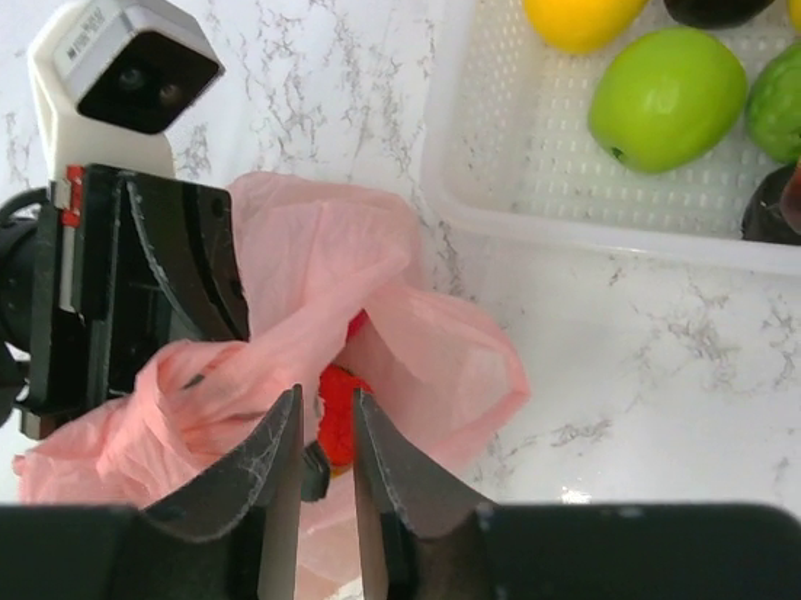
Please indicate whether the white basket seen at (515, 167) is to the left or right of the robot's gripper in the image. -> right
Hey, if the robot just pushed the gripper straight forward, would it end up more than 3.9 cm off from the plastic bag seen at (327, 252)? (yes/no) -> no
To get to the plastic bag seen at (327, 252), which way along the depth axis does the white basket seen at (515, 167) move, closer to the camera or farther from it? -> closer
